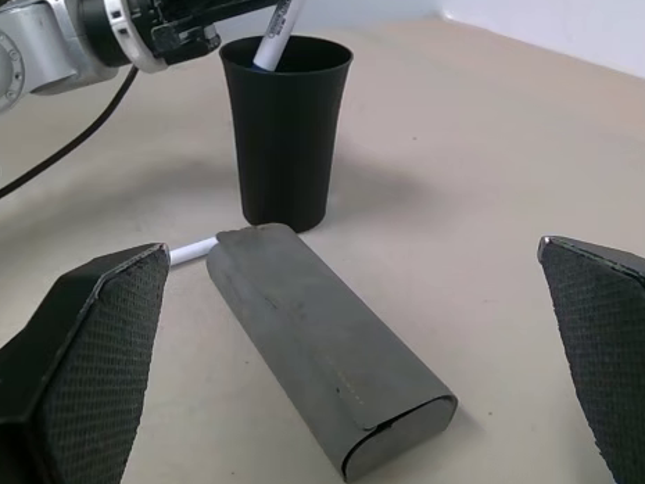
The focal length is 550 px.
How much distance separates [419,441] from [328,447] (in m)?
0.041

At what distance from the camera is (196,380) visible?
0.264m

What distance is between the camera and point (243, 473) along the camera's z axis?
0.224 meters

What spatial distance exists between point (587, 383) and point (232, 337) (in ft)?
0.729

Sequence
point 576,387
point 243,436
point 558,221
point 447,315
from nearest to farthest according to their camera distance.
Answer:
point 576,387 → point 243,436 → point 447,315 → point 558,221

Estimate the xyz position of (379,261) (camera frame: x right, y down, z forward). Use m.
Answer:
(0.036, 0.012, 0.351)

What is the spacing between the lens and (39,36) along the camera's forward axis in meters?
0.319

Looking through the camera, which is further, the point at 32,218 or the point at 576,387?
the point at 32,218

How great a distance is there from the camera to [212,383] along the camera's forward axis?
0.864 feet

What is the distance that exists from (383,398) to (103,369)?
0.169 m

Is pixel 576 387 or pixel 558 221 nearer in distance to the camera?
pixel 576 387

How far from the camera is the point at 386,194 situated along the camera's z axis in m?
0.422

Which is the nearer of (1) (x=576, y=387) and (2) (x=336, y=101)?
(1) (x=576, y=387)

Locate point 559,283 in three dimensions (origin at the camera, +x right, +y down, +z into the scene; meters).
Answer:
(0.041, 0.007, 0.097)

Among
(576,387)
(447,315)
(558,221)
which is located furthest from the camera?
(558,221)

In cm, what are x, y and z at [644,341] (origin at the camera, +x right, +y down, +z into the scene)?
(4.2, 1.3, 7.3)

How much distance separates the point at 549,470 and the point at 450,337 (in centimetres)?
8.2

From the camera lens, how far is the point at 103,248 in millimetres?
351

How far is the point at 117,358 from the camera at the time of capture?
0.250ft

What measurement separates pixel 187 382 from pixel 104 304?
20.2 centimetres

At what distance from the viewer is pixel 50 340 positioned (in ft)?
0.210

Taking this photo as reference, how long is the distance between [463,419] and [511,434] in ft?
0.067

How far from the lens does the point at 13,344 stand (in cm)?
6.5
